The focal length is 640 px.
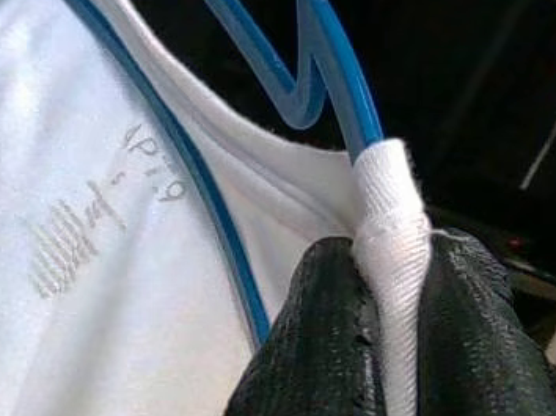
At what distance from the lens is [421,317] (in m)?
0.074

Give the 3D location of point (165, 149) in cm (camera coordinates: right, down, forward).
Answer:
(-3.0, -1.6, 17.7)

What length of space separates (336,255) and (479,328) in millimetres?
21

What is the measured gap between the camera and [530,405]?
59 mm

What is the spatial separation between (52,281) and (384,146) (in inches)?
4.64

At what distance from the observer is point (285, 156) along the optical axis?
0.112 m

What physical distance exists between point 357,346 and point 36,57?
6.06 inches

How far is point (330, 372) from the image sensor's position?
0.064 m

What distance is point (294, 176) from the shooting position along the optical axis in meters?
0.111

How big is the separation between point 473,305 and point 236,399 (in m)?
0.028

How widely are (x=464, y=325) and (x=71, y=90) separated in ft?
0.481

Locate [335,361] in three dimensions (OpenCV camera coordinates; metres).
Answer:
(0.006, 0.016, 0.065)

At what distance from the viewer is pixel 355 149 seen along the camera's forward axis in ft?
0.284

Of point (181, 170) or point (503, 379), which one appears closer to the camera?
point (503, 379)

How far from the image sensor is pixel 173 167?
17.5 centimetres

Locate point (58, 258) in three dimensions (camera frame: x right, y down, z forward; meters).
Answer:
(-0.058, 0.013, 0.173)

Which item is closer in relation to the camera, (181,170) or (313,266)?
(313,266)

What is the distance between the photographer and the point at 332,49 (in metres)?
0.093

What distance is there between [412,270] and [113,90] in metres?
0.131

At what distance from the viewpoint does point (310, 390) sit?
0.063 metres
